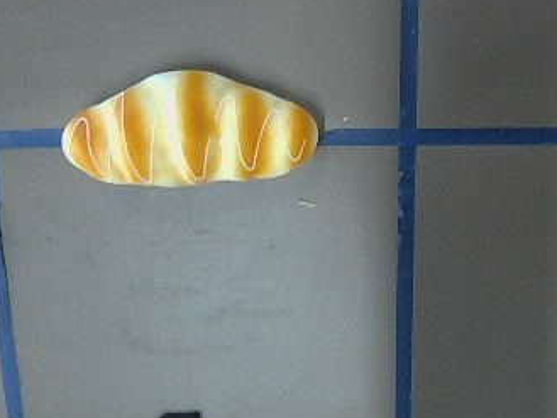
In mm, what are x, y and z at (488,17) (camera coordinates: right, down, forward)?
(114, -104, 423)

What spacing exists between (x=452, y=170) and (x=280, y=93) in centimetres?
10.6

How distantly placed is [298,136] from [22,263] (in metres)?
0.18

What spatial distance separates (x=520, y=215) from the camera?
1.462 ft

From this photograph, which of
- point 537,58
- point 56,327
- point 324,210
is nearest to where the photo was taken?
point 537,58

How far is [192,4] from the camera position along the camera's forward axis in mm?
440

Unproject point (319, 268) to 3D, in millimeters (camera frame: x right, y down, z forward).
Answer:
(24, 35, 466)

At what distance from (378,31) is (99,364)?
0.26 metres

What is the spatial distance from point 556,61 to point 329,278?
17.9cm

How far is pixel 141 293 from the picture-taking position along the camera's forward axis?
48.2 cm

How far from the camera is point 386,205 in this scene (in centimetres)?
45.3

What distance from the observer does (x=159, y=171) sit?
1.414ft

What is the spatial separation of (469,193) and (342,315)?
0.10 metres

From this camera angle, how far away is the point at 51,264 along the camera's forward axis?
1.586ft

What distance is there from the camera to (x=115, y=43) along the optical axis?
1.473 feet

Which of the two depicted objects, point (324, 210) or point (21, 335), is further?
point (21, 335)

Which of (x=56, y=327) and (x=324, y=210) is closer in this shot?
(x=324, y=210)

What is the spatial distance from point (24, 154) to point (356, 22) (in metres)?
0.20

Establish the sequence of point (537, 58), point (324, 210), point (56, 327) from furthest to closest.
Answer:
point (56, 327) → point (324, 210) → point (537, 58)

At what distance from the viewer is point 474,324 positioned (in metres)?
0.46

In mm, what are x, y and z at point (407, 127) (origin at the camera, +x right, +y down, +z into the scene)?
(72, -46, 442)

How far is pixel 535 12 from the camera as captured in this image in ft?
1.38

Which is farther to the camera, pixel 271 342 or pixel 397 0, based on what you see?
pixel 271 342
